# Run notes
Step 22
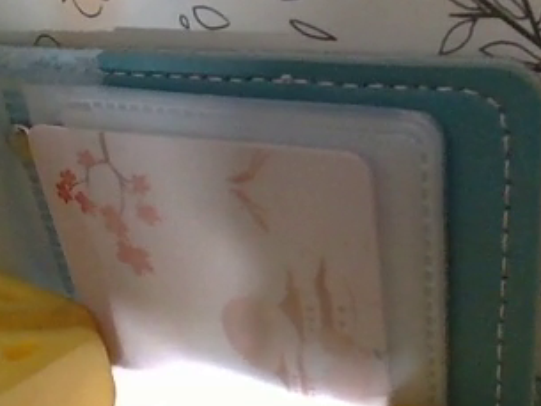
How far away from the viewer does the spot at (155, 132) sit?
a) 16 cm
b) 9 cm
b
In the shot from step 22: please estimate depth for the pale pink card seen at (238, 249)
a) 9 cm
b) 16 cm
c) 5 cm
a
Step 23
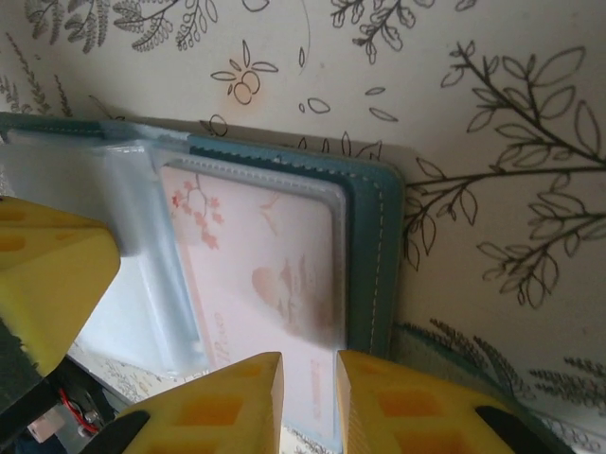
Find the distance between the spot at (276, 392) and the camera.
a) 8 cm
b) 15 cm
a
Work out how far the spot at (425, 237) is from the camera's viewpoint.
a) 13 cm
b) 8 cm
b
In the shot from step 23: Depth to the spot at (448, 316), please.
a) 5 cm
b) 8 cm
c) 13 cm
b
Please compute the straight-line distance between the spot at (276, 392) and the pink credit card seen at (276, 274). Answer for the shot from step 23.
3 cm
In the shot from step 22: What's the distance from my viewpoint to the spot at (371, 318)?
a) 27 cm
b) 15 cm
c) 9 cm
c
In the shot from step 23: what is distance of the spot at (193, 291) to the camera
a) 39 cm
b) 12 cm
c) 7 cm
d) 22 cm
b
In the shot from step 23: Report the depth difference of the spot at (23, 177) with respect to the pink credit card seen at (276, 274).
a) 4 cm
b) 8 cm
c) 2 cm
a
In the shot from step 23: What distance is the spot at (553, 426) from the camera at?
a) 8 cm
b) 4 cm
a
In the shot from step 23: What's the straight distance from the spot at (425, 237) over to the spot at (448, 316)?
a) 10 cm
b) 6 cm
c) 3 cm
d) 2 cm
d
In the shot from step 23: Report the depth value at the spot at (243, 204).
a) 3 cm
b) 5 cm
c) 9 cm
c
